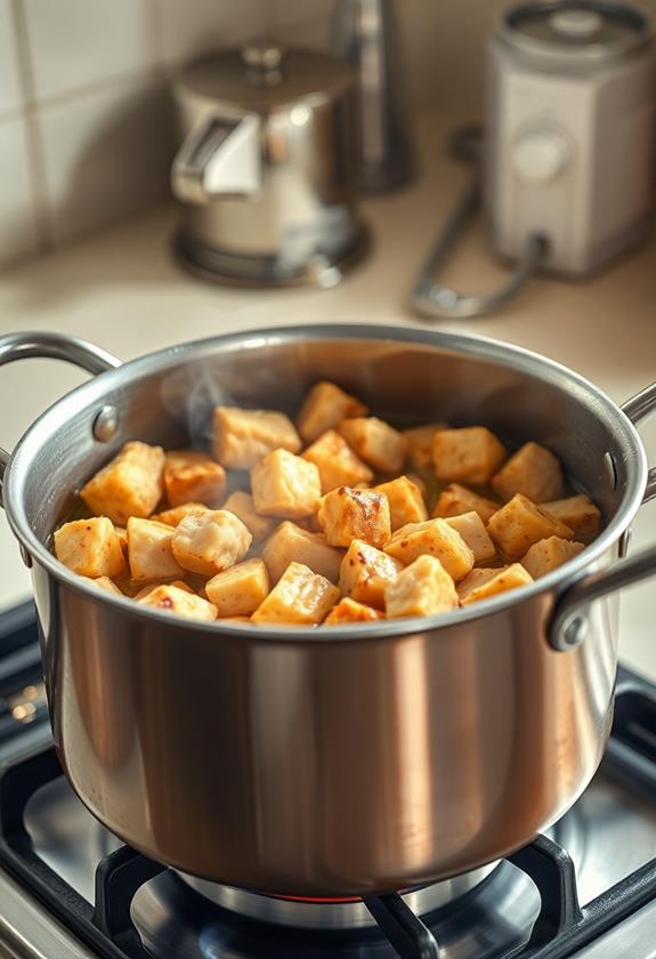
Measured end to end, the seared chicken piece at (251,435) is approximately 0.04 m.
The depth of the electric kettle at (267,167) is 1.40 m.
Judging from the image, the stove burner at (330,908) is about 0.13 m long.
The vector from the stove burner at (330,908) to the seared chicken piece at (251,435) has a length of 0.22 m.
